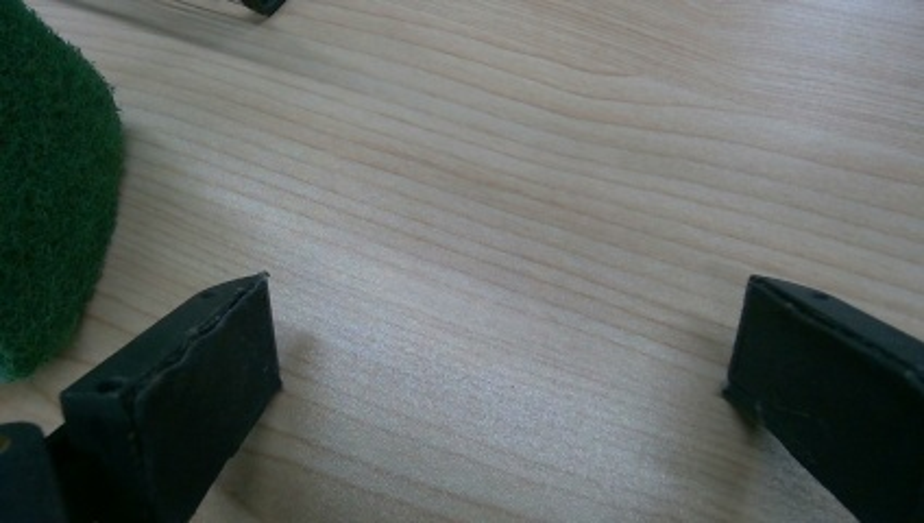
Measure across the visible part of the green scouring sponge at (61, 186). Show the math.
Actual size ≈ 6.5 cm
Opposite edges: (61, 40), (61, 347)
Apparent size = 347 - 40 = 307 px
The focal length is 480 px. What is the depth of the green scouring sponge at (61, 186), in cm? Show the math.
Distance from the camera = focal length · actual size / apparent size = 480 · 6.5 / 307 = 10.2 cm
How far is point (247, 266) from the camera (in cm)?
10.8
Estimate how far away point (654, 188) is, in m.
0.12
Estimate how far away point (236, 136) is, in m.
0.12
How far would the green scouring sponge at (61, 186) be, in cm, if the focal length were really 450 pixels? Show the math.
Distance from the camera = focal length · actual size / apparent size = 450 · 6.5 / 307 = 9.5 cm
